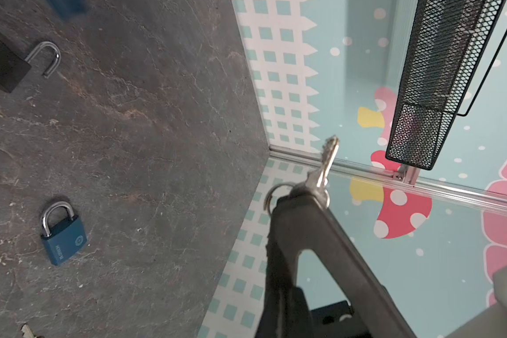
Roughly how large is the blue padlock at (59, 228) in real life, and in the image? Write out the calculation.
True size ≈ 5.9 cm
Endpoints: (48, 206), (73, 255)
Size in pixels = √((73 − 48)² + (255 − 206)²) = 55 px
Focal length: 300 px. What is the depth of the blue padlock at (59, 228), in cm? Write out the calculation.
Depth = focal length × true size / size in pixels = 300 × 5.9 / 55 = 32.2 cm
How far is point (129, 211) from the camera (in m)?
0.415
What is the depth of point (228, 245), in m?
0.762
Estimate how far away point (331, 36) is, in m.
0.619
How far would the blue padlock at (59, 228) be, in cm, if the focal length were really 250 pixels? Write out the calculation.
Depth = focal length × true size / size in pixels = 250 × 5.9 / 55 = 26.8 cm
